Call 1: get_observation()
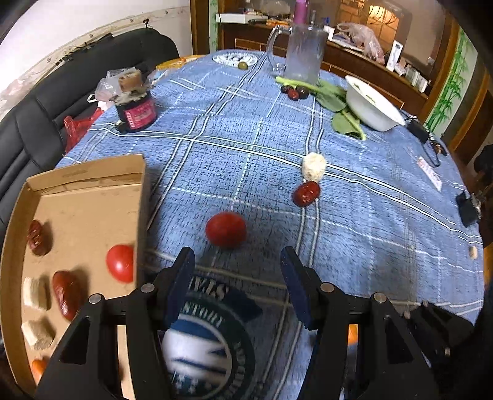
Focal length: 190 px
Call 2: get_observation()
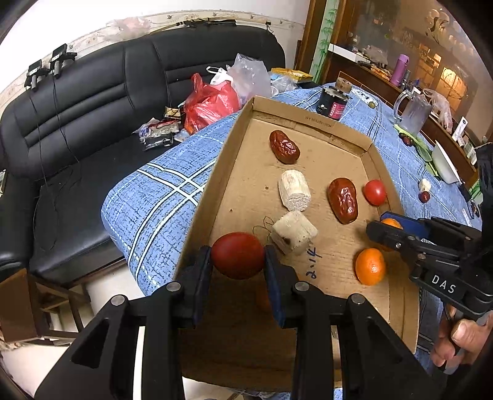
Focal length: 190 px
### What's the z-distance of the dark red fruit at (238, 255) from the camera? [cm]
10.2

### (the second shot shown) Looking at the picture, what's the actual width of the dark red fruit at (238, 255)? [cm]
3.1

